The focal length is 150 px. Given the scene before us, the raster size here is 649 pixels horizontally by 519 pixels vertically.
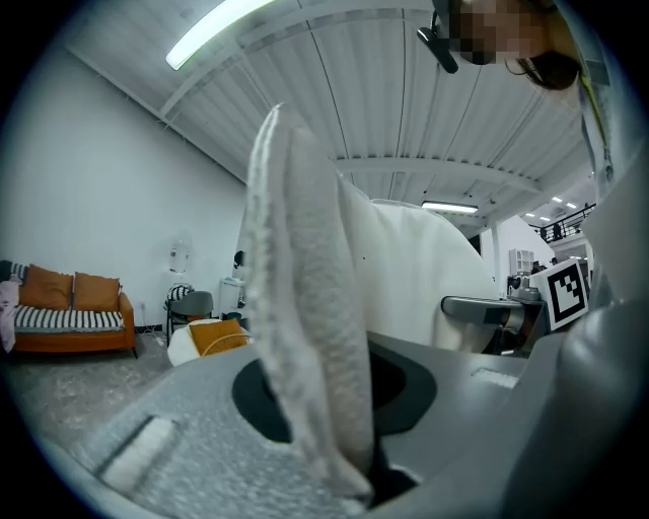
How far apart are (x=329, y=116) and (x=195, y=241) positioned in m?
2.548

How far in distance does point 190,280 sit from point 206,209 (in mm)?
1148

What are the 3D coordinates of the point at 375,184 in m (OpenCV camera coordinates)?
(0.918, -1.371, 2.700)

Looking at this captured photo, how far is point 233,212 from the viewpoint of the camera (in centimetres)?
262.2

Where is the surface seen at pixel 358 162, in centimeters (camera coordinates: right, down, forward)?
(47.0, -143.4, 209.8)

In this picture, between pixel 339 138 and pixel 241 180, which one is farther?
pixel 241 180

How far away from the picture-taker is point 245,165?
241.6 centimetres

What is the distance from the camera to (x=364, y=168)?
2093 mm

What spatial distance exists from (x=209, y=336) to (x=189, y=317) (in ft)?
0.972

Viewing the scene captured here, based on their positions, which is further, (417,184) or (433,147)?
(417,184)

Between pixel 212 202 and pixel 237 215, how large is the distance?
0.618 metres

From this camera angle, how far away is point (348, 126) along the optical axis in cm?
154.4

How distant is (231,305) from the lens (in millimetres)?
2352

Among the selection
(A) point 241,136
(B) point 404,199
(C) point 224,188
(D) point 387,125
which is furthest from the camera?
(B) point 404,199

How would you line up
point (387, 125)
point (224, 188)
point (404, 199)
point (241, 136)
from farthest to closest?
point (404, 199), point (224, 188), point (241, 136), point (387, 125)

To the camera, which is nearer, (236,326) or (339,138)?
(236,326)

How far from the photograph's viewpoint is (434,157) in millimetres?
1717

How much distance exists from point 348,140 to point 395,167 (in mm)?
792

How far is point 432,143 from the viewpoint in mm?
1495

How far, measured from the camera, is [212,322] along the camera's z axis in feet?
4.263

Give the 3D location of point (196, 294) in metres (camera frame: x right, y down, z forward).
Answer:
(-1.264, 0.366, 1.189)

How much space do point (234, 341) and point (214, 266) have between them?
5.159 feet

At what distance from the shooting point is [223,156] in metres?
2.018
